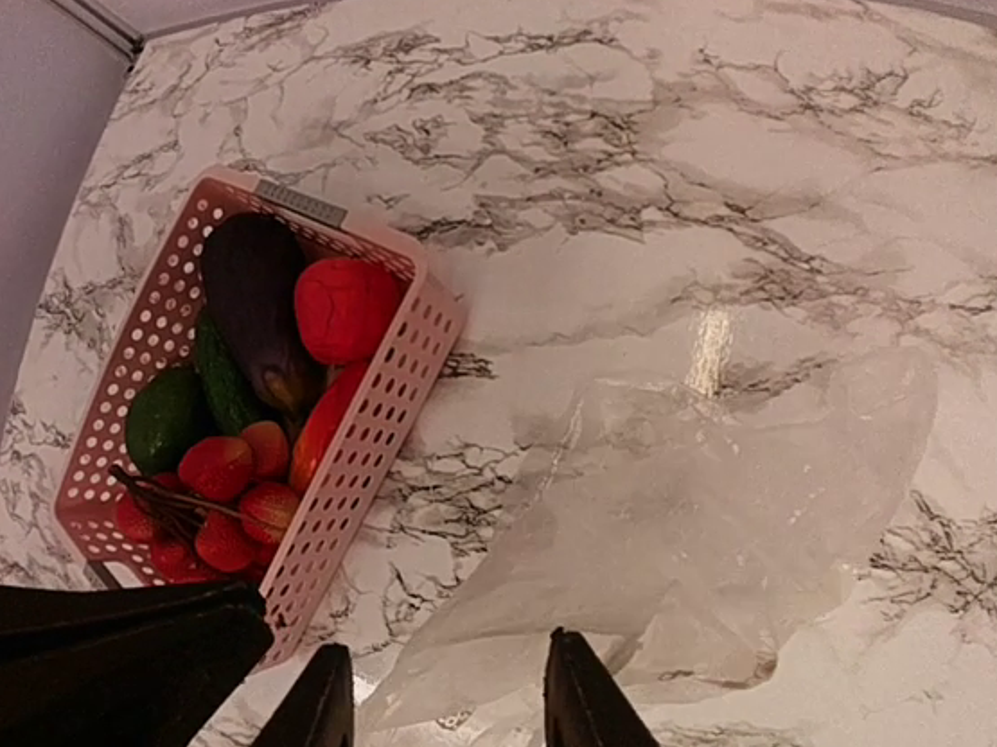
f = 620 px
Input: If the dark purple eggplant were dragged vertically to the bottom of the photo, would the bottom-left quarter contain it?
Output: yes
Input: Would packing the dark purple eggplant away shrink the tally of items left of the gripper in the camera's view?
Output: yes
